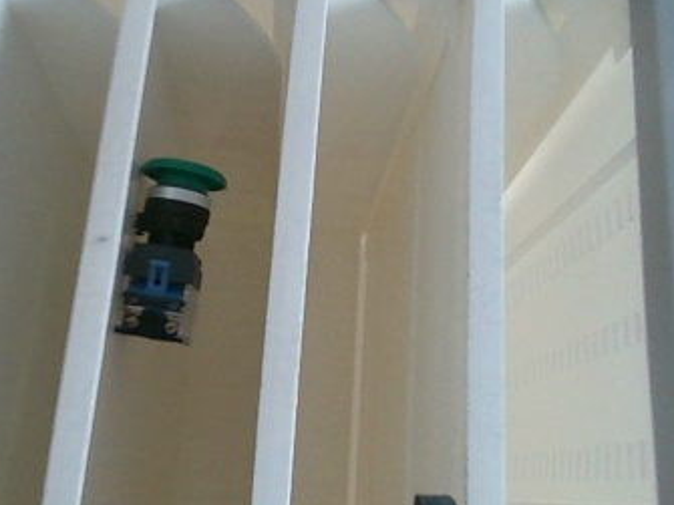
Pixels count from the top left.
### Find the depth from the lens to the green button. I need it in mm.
321 mm

